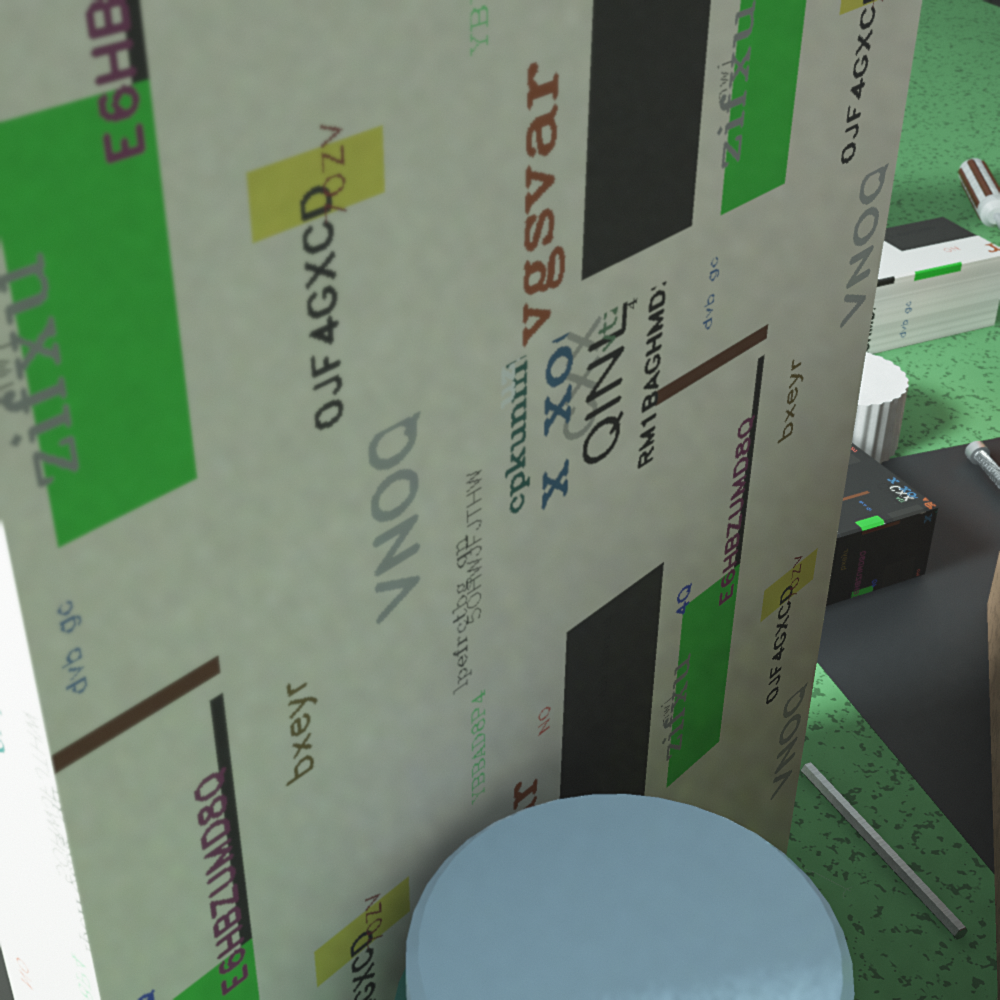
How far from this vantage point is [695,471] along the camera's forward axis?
0.278 m

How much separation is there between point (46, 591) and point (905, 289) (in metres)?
0.517

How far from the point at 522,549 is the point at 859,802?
0.212 m

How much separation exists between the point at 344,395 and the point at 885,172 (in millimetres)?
144

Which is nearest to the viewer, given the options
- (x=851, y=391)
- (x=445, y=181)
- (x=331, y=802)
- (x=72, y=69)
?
(x=72, y=69)

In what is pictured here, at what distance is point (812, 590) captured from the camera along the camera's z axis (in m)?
0.343

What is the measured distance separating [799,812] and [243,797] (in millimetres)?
237

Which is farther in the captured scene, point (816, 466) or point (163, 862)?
point (816, 466)

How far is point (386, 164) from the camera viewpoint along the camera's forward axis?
18.6 centimetres

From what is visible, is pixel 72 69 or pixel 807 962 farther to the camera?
pixel 807 962

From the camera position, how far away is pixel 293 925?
0.766 ft

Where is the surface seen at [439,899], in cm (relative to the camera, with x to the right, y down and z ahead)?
(-1.0, 6.4, 24.2)

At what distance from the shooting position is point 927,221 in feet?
2.198

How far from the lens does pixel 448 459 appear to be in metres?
0.219

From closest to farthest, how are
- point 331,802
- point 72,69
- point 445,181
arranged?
point 72,69, point 445,181, point 331,802

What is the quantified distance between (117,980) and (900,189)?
0.687 m

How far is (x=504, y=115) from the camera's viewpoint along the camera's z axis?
7.86 inches

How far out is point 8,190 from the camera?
14.7cm

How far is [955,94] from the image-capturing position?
0.929 metres

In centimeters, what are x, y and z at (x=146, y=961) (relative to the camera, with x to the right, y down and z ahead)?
(-4.9, 6.4, 20.9)

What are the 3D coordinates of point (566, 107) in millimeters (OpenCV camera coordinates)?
(9, -54, 209)

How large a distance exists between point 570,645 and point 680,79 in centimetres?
9.9

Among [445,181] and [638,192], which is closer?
[445,181]
